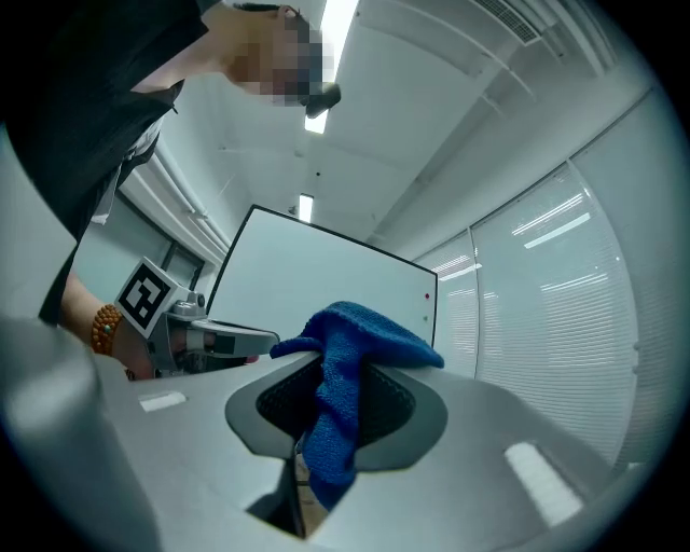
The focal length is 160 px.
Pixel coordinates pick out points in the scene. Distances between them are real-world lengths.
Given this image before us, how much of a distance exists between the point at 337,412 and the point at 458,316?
1.670 metres

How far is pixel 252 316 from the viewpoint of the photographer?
1.968ft

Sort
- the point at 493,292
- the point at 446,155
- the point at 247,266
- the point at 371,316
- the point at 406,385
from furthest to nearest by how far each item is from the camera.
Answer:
the point at 446,155
the point at 493,292
the point at 247,266
the point at 371,316
the point at 406,385

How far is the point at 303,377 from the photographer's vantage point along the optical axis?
7.9cm

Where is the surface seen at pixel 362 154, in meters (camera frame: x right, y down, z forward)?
(0.233, -1.531, 1.817)

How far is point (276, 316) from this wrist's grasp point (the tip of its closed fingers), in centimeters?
60.8

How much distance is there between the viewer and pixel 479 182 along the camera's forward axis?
4.164 feet

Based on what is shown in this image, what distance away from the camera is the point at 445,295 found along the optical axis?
1.544 meters

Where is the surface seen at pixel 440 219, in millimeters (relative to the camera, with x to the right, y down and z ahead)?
(1213, -688, 1836)

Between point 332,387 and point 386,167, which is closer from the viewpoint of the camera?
point 332,387

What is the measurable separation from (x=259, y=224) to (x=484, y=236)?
5.759 ft

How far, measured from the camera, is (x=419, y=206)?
233.0 centimetres

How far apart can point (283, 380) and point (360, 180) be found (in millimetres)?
2590

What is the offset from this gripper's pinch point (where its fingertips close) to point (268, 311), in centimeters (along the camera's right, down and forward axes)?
(-30.6, 10.2, 52.3)

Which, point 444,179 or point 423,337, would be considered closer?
point 423,337

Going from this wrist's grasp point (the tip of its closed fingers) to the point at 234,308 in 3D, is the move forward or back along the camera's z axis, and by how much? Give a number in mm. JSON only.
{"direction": "forward", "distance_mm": 475}

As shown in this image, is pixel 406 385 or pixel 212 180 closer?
pixel 406 385

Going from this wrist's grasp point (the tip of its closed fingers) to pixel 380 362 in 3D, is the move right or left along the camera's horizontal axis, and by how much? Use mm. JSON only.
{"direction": "right", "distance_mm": 27}

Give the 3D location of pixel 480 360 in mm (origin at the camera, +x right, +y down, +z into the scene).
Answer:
(1068, 686, 972)

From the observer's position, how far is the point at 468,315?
121.8 centimetres

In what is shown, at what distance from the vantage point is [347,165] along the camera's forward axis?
2.013m

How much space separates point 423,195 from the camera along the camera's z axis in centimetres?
227.5

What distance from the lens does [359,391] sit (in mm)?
87

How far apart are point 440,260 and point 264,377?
2.037 metres

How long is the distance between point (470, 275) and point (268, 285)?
162.3 centimetres

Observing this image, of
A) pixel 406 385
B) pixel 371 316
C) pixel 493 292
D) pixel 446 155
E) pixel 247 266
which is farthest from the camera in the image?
pixel 446 155
